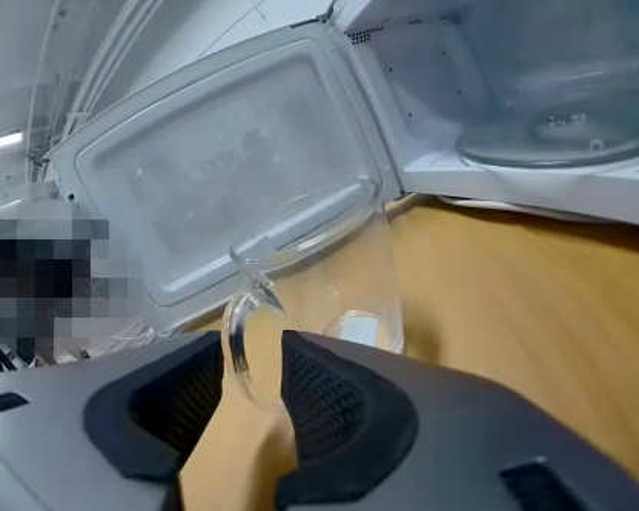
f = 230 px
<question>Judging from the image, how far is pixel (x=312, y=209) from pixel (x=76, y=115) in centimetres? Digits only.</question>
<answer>371.4</answer>
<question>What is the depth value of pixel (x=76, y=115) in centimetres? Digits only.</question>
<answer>153.8</answer>
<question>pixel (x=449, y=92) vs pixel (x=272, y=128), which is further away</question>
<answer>pixel (x=449, y=92)</answer>
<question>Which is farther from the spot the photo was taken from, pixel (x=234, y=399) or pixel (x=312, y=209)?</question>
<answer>pixel (x=312, y=209)</answer>
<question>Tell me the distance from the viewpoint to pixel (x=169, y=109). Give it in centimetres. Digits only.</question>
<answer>16.1</answer>
